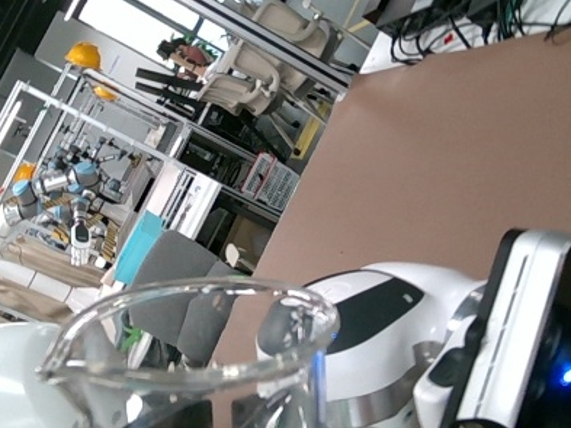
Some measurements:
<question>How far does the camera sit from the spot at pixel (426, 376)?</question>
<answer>262mm, roughly.</answer>
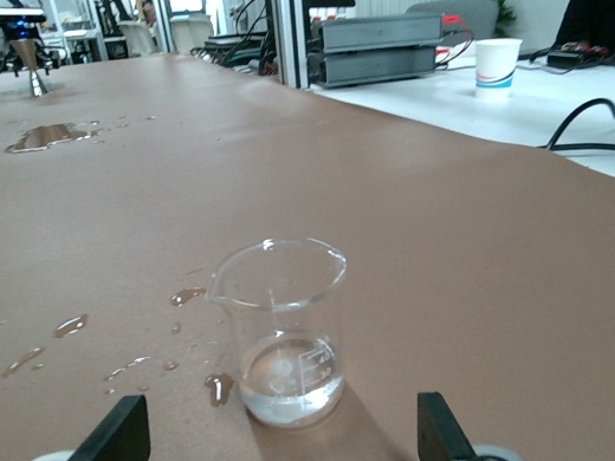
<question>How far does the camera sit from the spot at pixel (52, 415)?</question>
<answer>197mm, roughly.</answer>
